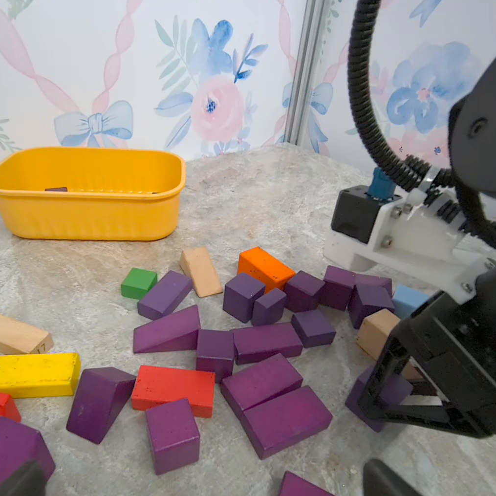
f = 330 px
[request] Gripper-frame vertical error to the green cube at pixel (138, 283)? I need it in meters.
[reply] For the arm to point straight at the green cube at pixel (138, 283), its up/down shift in the gripper's own frame is 0.063 m down.
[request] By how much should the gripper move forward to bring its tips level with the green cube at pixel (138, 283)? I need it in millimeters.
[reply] Estimated 239 mm.
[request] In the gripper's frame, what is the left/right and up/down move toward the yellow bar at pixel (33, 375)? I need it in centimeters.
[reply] To center the yellow bar at pixel (33, 375) on the tool axis, the gripper moves 12.9 cm left and 8.0 cm down.
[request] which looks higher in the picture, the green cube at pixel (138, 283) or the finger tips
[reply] The green cube at pixel (138, 283) is higher in the picture.
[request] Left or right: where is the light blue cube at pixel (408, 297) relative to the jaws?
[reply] It's right for the light blue cube at pixel (408, 297).
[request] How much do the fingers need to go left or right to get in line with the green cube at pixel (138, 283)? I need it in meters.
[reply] Estimate: 0.068 m left.
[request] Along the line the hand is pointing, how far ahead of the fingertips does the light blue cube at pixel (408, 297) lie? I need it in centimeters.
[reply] The light blue cube at pixel (408, 297): 21.5 cm.
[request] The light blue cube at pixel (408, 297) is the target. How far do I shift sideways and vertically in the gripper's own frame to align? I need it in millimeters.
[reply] To center the light blue cube at pixel (408, 297) on the tool axis, the gripper moves 197 mm right and 66 mm down.
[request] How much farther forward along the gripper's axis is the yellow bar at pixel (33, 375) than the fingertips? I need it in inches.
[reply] Estimated 5.1 in.
